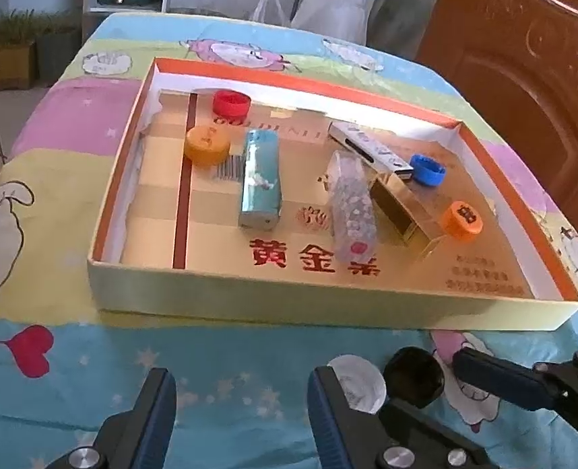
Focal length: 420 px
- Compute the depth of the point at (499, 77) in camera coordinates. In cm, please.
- approx. 80.2 centimeters
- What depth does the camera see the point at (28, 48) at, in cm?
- approx. 136.5 centimeters
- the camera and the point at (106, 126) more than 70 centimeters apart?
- no
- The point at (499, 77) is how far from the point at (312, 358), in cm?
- approx. 88.0 centimeters
